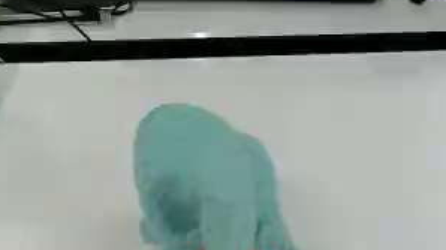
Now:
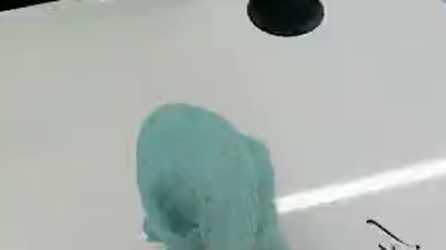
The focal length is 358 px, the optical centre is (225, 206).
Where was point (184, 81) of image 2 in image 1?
[432, 185]
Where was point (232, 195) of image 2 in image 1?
moved
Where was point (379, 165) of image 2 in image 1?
out of view
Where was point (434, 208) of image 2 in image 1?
out of view
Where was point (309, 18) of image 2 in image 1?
out of view
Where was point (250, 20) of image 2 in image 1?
out of view
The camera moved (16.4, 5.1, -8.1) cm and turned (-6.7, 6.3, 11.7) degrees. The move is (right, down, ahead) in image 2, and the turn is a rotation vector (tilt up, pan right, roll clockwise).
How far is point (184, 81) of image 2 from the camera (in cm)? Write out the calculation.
In image 1: (432, 185)
Lens distortion: small
With the camera's turn undone = (432, 185) rotated by (6.7, -6.3, -11.7) degrees = (374, 109)
Disparity in x = 374 - 184 = 190 px
Pixels from centre = 374 - 225 = 149 px
Depth = (focal length * move right - pixels from centre * move ahead) / disparity = (358 * 16.4 - 149 * (-8.1)) / 190 = (5871.2 - (-1206.9)) / 190 = 7078.1 / 190 = 37.3 cm
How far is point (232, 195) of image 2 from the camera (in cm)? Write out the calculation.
In image 1: it moved, so can't triangulate
Depth: about 15.0 cm
